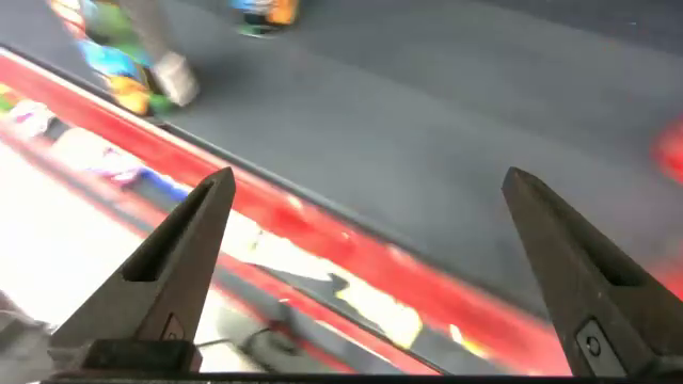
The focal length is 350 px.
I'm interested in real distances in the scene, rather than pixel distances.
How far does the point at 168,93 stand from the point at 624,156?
1.203ft

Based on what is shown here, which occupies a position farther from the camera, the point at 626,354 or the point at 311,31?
the point at 311,31

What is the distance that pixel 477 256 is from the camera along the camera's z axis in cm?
22.6

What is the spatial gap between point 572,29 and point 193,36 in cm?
38.8

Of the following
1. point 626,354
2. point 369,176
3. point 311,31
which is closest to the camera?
point 626,354

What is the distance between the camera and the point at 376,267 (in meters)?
0.243

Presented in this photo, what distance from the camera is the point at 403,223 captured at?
0.239 m

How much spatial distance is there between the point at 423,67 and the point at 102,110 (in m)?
0.292

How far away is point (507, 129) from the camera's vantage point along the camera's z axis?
0.288 meters

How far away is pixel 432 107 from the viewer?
30.2 centimetres

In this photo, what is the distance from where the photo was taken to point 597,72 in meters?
0.331

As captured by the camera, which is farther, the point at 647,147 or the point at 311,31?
the point at 311,31

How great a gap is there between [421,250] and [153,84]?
0.760 ft

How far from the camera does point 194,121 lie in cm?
29.2

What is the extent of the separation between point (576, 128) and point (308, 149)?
8.81 inches

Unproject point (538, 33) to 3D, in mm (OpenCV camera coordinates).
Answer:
(208, -166, 363)

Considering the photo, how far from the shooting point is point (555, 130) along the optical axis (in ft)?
0.946

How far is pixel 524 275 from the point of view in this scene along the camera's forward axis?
0.722 feet

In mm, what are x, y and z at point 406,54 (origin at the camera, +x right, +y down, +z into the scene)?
(65, -134, 340)

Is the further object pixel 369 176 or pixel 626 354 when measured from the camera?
pixel 369 176

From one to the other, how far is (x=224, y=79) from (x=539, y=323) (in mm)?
311

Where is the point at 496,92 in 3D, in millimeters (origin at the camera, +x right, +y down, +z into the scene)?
(141, -90, 313)

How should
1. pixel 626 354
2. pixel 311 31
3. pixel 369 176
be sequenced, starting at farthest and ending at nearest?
pixel 311 31 → pixel 369 176 → pixel 626 354
